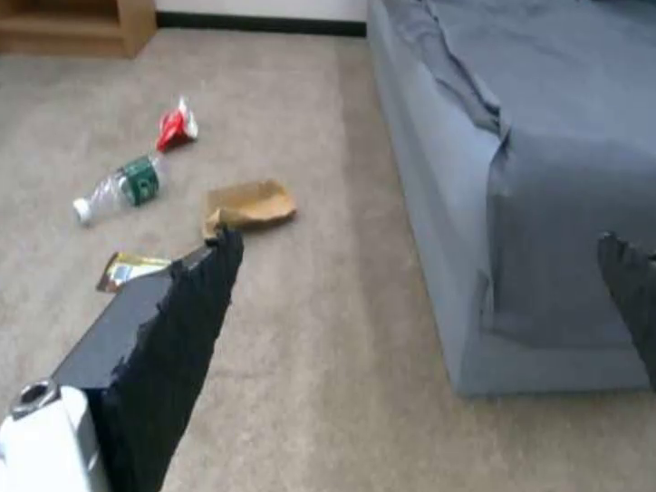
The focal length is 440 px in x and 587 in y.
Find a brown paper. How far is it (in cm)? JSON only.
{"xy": [261, 202], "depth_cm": 86.2}
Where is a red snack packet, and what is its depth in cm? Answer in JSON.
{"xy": [179, 130], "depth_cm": 105.6}
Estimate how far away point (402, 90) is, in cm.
83.8
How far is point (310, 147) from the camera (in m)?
1.141
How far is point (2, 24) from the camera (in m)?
1.360
